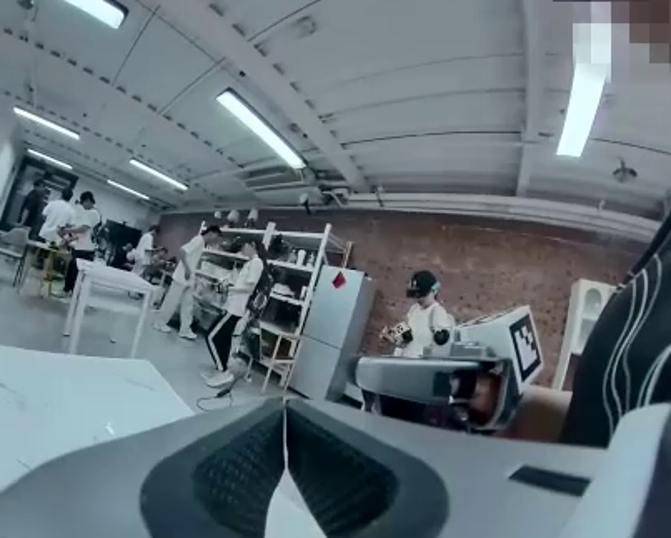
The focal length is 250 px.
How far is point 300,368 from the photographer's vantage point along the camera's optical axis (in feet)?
8.908

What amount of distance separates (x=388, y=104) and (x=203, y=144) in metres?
2.760

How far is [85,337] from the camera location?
174.6 cm

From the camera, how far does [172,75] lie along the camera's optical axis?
6.459 ft

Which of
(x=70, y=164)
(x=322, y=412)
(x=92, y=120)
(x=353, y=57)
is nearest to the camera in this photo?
(x=322, y=412)

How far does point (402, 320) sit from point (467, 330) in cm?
290.0

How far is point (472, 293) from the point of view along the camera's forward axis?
2768 millimetres

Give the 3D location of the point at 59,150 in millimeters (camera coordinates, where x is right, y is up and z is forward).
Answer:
(-6026, 2812, 3230)

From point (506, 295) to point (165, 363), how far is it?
3.727 metres

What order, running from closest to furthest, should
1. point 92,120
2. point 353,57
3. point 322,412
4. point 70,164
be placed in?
point 322,412 → point 353,57 → point 92,120 → point 70,164

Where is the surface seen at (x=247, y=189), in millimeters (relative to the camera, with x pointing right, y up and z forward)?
(-1533, 1447, 4166)

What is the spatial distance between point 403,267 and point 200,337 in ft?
10.389

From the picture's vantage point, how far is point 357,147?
9.431 ft

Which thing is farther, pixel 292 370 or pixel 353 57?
pixel 292 370

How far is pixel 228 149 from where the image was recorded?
3384mm

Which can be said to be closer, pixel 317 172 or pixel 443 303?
pixel 443 303

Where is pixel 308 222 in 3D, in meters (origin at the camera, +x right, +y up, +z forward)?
(-0.410, 0.743, 3.941)

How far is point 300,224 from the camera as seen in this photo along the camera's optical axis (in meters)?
3.998

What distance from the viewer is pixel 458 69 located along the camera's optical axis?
1.622 m

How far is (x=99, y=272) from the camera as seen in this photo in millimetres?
1419

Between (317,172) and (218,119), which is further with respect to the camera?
(317,172)

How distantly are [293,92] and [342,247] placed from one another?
1.997 m

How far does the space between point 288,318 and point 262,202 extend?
2.490m
